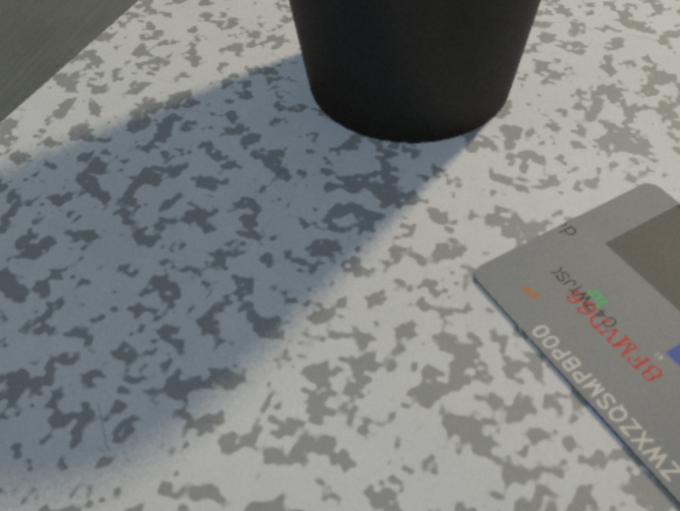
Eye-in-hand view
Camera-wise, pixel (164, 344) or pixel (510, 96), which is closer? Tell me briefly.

Going with pixel (164, 344).

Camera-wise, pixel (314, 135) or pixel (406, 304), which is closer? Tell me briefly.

Going with pixel (406, 304).

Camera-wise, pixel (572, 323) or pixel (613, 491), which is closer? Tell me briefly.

Going with pixel (613, 491).

